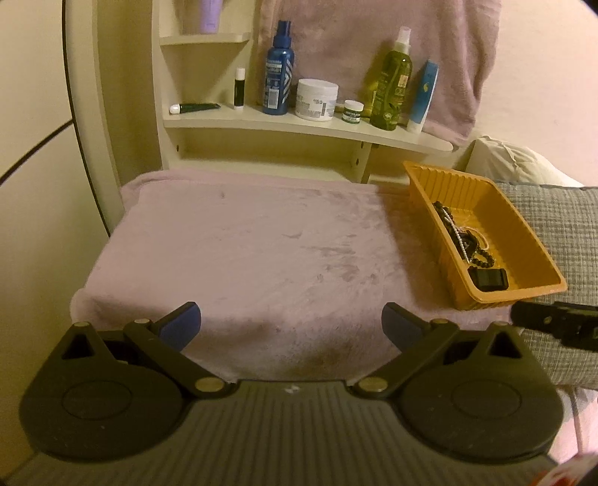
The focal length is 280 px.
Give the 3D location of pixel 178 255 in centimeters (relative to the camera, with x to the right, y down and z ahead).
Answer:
(-12.8, 2.0, 29.4)

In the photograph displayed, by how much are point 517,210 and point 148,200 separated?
596mm

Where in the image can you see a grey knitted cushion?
[561,232]

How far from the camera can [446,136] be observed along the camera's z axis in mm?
436

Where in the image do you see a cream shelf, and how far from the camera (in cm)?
[299, 127], 37.3 cm

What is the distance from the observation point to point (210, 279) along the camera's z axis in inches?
10.93

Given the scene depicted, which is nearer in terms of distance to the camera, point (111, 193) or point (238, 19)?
point (238, 19)

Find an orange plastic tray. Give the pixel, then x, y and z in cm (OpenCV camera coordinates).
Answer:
(521,239), at (35.6, 0.3, 32.4)

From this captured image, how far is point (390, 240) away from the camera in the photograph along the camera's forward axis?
354mm

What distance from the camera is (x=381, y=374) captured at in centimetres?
6.3

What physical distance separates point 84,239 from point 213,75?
16.33 inches

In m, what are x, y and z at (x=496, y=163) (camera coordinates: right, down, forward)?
(0.418, -0.151, 0.443)

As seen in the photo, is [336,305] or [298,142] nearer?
[336,305]

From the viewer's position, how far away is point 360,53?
1.168 feet

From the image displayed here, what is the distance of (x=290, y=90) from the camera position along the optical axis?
0.375 metres

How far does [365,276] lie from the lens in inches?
12.02

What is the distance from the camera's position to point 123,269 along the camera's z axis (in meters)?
0.269

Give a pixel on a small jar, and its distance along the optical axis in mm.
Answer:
(352,111), 392 mm

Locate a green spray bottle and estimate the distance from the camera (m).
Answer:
(392, 82), 0.354 m

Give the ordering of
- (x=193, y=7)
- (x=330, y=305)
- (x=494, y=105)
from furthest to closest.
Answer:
1. (x=494, y=105)
2. (x=193, y=7)
3. (x=330, y=305)

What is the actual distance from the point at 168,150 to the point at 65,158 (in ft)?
0.707

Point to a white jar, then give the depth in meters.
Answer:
(317, 99), 0.364 meters

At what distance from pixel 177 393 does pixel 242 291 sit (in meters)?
0.222
